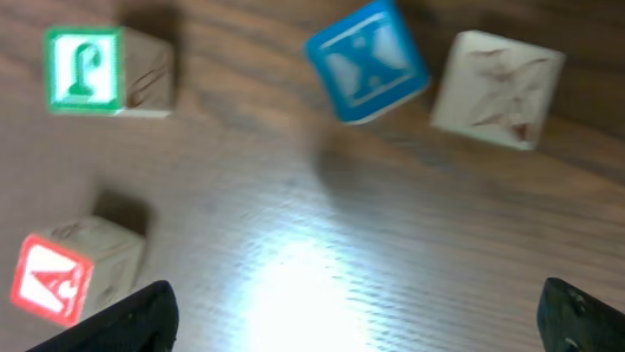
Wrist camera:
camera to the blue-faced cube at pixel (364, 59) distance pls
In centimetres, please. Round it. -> approximately 12 cm
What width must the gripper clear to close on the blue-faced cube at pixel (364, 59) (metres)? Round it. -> approximately 0.03 m
